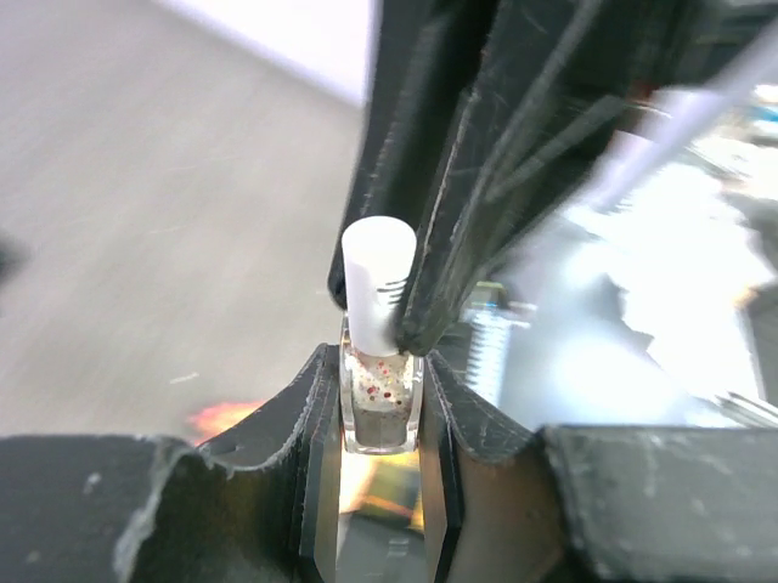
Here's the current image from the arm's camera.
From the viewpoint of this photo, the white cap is 96mm away.
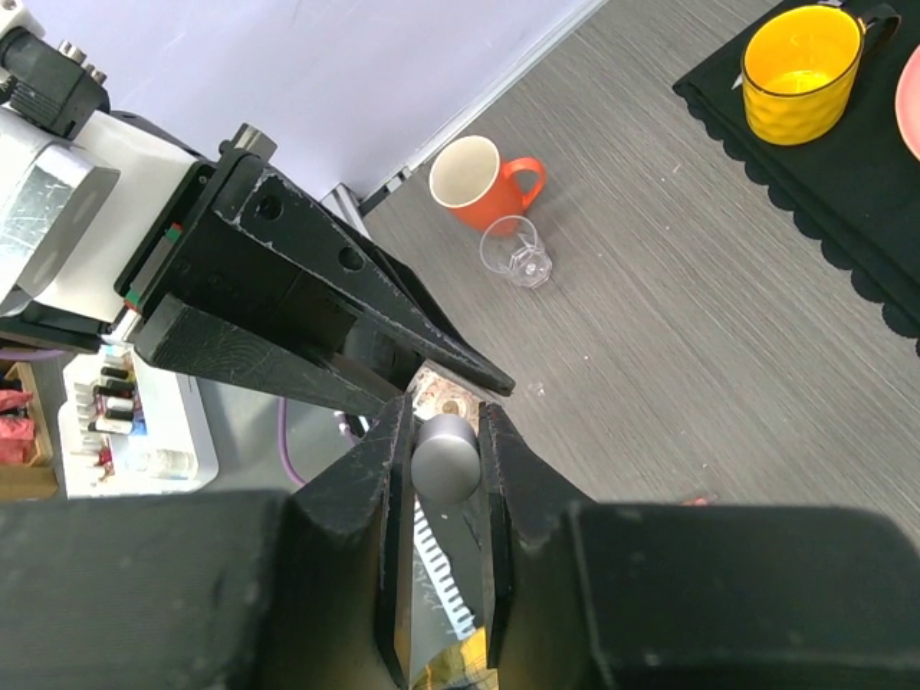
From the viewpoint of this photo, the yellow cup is 519mm away.
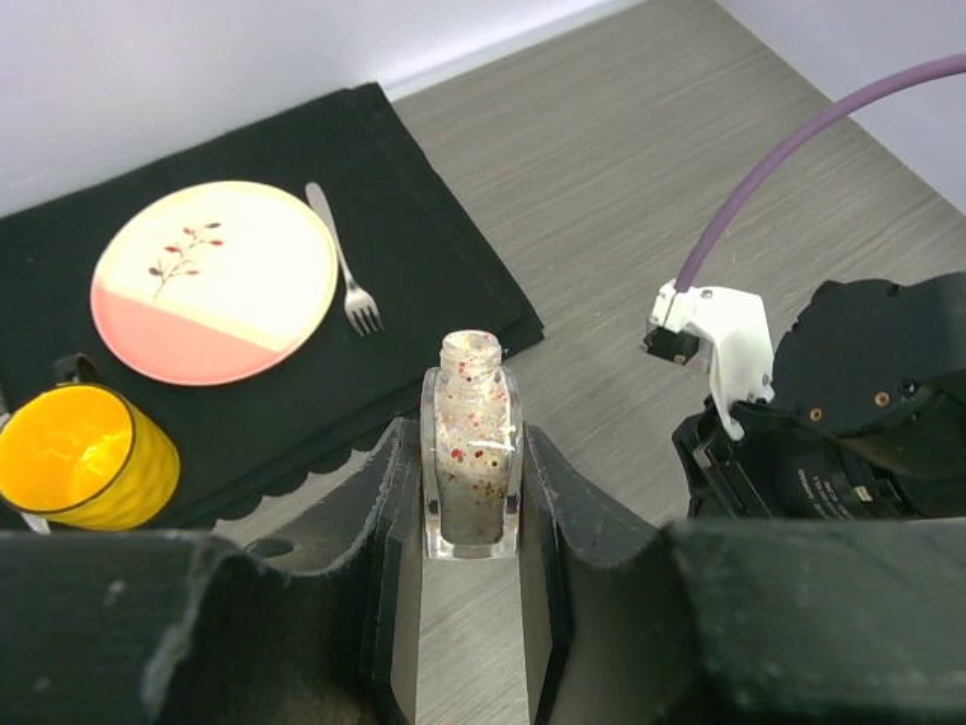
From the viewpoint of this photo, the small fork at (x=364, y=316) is 516mm away.
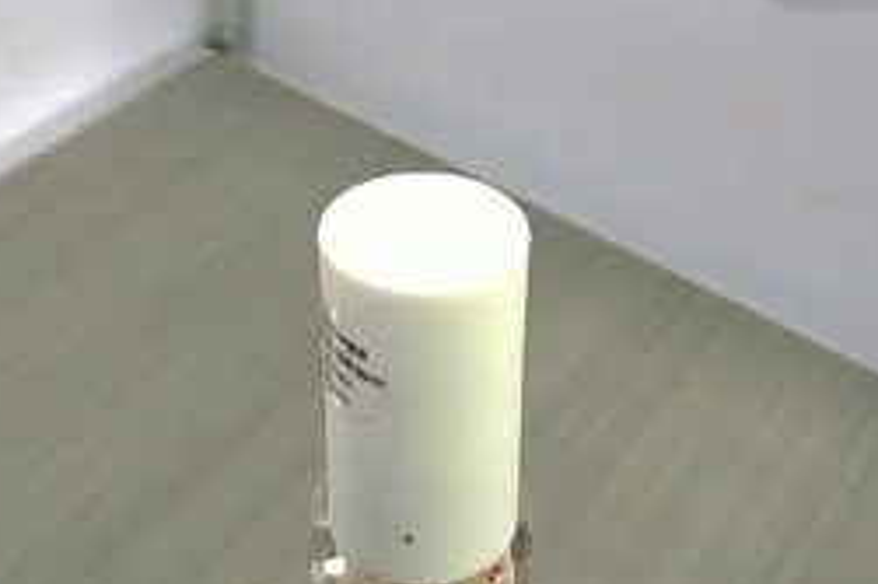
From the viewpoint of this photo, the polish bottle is 112mm away.
